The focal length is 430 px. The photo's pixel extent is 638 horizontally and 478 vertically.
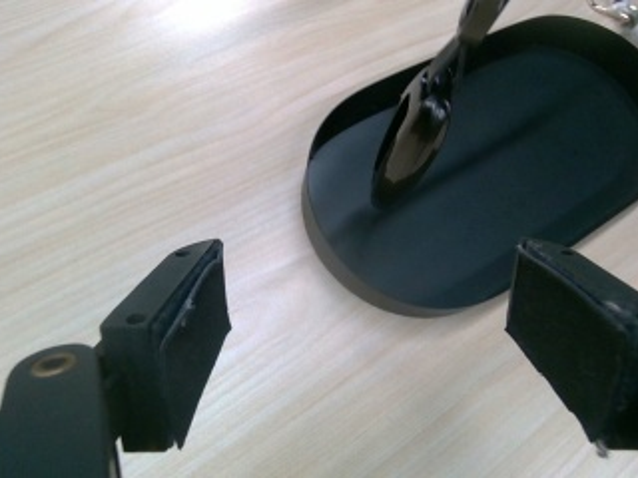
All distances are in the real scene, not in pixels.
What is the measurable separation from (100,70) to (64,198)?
3.77 inches

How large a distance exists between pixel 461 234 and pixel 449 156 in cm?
5.8

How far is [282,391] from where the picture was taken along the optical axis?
0.234 meters

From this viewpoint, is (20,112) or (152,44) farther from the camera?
(152,44)

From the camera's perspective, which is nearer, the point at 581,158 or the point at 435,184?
the point at 435,184

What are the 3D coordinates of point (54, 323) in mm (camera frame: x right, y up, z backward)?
(-141, -45, -231)

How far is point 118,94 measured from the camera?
0.942 feet

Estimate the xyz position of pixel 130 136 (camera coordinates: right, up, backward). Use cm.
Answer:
(-12.0, 6.5, -27.7)

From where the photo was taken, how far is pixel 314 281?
0.845 ft

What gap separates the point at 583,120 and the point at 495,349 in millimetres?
200

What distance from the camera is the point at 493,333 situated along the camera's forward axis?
0.854 ft

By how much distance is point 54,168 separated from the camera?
0.263 metres

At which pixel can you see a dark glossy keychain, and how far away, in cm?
(423, 114), 18.8 cm

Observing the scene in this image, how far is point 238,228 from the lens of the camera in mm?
263

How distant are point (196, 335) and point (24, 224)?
0.221 m

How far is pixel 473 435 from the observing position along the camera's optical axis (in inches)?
9.37

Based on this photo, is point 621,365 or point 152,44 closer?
point 621,365

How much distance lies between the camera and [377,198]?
24.3 cm
